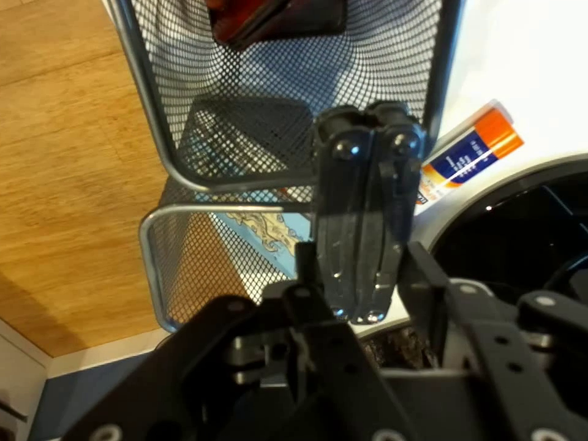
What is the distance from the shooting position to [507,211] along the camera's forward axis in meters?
0.331

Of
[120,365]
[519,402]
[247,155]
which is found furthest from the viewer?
[120,365]

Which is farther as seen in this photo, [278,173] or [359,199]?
[278,173]

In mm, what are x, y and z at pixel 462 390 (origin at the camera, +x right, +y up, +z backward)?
(34, -35, -93)

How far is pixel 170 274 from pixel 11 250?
1.429 meters

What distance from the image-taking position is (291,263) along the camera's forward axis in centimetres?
25.9

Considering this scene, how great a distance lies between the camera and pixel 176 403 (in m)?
0.086

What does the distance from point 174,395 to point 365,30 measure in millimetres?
208

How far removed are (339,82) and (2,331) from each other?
1.834 m

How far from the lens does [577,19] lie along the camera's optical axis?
24.6 centimetres

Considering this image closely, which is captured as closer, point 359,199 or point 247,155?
point 359,199

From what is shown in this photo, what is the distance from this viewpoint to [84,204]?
129.1 centimetres

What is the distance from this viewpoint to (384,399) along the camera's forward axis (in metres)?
0.079

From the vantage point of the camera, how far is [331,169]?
131mm

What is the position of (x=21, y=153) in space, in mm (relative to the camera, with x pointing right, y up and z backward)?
(-711, 175, -1148)

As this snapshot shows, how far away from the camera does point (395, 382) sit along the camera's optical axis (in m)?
0.094

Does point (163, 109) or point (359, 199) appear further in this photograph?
point (163, 109)

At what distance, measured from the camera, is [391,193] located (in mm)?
135

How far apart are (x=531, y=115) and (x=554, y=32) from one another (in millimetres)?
53

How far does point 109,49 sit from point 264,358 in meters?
1.037

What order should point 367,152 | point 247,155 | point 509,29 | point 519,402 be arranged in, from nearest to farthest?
point 519,402, point 367,152, point 247,155, point 509,29

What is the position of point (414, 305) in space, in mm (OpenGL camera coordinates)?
(40, -29, -151)

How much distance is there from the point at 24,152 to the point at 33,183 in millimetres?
103
